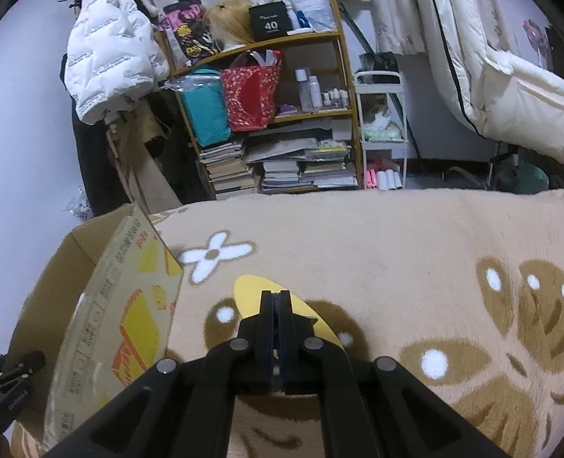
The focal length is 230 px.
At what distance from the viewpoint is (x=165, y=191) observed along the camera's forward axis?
943 mm

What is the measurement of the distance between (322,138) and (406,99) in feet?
1.705

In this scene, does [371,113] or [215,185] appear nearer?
[371,113]

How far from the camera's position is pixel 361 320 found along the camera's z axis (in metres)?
0.187

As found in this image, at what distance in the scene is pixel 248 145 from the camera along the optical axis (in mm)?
981

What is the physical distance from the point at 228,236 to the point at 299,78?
77.0cm

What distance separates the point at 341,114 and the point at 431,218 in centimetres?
73.2

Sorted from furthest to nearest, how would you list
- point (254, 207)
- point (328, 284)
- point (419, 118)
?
point (419, 118) → point (254, 207) → point (328, 284)

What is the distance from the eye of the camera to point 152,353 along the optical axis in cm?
16.8

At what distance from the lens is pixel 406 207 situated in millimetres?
296

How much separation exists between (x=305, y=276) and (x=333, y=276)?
0.030 m

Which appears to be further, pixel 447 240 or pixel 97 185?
pixel 97 185

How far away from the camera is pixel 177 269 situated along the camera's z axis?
261 millimetres

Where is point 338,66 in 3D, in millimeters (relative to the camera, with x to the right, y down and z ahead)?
(263, -746, 856)

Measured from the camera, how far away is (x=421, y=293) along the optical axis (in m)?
0.191

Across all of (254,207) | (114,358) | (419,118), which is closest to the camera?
(114,358)

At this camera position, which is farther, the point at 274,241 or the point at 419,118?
the point at 419,118

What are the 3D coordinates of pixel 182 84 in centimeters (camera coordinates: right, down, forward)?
(-37.4, -55.8, 71.1)

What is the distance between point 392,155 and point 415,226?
99.8 cm

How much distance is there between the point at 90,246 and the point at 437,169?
4.800ft

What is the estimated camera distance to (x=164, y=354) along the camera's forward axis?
0.184 m

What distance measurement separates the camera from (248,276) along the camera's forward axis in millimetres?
247

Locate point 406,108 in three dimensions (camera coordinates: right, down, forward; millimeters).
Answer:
(636, -616, 946)
